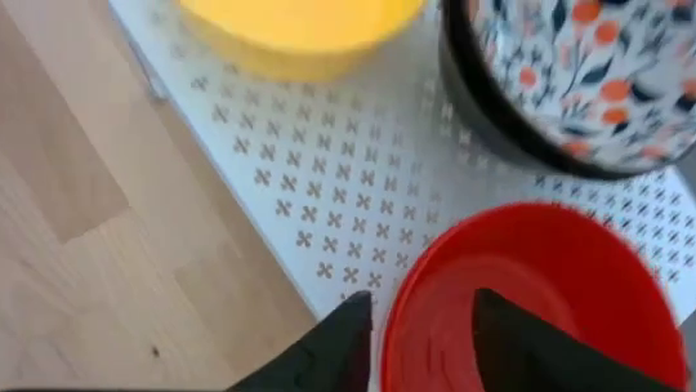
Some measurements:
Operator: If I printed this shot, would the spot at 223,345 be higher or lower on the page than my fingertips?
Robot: lower
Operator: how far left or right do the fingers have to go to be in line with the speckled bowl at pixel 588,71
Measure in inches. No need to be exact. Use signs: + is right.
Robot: +4
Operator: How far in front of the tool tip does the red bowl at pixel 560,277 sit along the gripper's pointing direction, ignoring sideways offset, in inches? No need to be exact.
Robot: 3
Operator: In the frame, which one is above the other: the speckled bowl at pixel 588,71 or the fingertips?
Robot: the speckled bowl at pixel 588,71
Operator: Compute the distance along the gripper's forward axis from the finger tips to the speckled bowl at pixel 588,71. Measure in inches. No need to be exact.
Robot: 5
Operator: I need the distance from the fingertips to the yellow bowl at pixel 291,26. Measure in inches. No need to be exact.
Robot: 4
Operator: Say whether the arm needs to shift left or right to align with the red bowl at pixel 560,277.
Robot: right
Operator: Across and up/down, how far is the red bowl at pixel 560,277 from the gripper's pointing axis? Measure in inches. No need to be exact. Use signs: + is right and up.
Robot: +3, -1
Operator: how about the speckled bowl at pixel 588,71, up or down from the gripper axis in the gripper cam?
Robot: up
